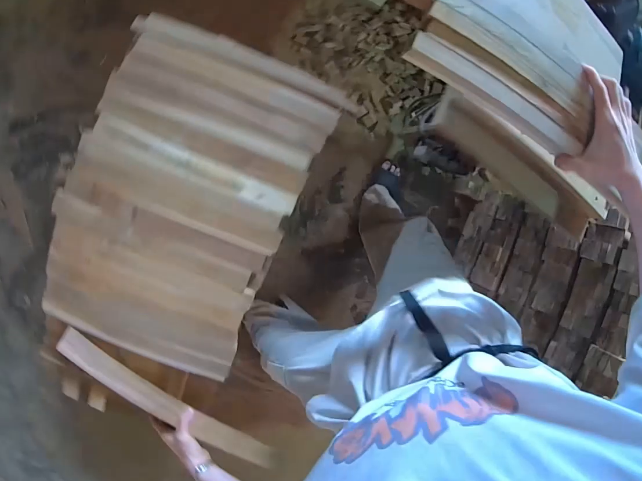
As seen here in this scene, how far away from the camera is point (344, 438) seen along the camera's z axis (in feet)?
1.039

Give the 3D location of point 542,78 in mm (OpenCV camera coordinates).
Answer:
(253, -182, 319)

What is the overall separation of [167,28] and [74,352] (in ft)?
2.095

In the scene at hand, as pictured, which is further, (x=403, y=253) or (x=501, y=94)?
(x=403, y=253)

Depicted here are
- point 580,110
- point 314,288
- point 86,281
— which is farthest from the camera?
point 314,288

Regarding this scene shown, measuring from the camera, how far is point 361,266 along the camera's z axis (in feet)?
4.499

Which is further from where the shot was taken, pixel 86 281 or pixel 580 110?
pixel 86 281

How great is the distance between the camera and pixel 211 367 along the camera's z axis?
74.1 cm

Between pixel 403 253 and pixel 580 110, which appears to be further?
pixel 403 253

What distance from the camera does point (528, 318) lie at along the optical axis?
0.903 metres

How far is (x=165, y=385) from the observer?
0.832m

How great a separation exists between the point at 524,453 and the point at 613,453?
6.3cm

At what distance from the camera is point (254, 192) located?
705 millimetres

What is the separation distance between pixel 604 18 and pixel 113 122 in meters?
1.333

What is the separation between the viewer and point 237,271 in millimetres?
727

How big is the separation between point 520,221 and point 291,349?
808 millimetres

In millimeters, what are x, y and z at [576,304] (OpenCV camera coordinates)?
(650, 177, 732)

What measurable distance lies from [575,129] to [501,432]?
353mm

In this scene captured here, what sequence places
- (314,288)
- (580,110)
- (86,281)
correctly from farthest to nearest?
1. (314,288)
2. (86,281)
3. (580,110)

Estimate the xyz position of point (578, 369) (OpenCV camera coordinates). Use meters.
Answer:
(0.634, 0.337, 0.675)

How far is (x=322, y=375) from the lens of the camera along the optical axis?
59.4 centimetres

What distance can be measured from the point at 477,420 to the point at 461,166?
732mm

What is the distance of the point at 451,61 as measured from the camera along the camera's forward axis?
1.059 feet
